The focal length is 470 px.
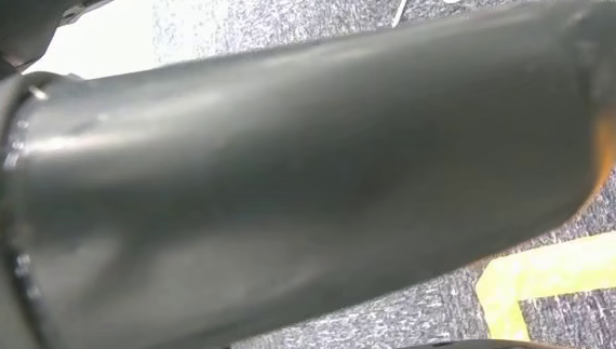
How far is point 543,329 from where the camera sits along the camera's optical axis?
0.476 m

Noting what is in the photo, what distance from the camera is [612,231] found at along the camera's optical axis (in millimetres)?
431

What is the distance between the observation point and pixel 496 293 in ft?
1.695

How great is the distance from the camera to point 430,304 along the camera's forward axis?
0.593m

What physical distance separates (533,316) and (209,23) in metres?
0.826

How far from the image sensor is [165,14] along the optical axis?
1.156m

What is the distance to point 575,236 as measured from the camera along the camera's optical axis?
448mm

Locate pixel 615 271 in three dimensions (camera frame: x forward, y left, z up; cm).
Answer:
(42.8, -29.6, -9.4)

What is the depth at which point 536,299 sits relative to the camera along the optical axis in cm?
48.2

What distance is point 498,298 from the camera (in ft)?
1.689

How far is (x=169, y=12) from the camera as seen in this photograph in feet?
3.757

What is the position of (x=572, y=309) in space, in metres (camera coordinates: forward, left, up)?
(0.455, -0.267, -0.137)

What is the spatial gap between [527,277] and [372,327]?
0.802 ft

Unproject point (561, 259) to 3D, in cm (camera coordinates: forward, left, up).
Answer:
(46.6, -26.2, -8.9)

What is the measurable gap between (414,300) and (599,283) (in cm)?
23.4
